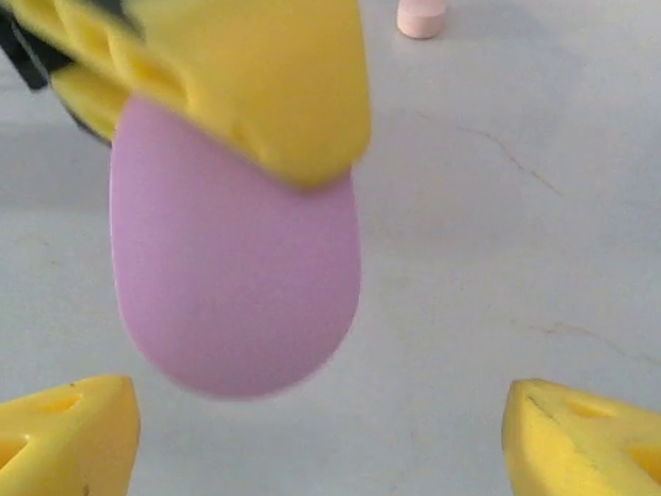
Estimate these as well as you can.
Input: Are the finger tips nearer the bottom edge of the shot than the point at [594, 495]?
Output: no
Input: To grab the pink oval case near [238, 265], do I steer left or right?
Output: left
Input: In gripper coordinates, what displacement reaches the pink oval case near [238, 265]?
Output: left: 1.3 cm / up: 2.3 cm / forward: 0.6 cm
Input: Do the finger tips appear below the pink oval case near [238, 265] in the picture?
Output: yes
